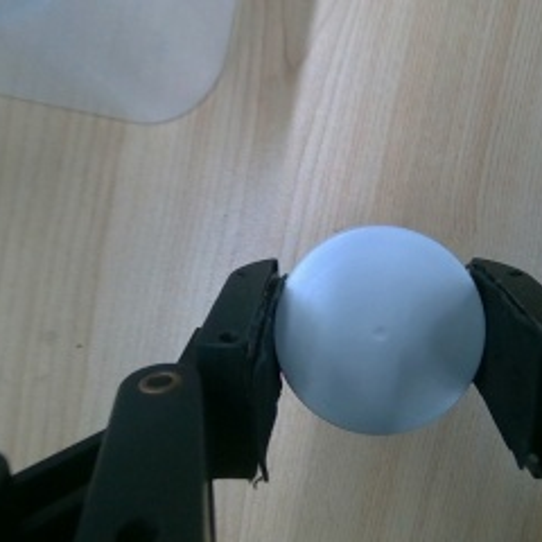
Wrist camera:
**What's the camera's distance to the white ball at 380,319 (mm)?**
86 millimeters

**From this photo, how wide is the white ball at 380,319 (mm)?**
38 millimeters

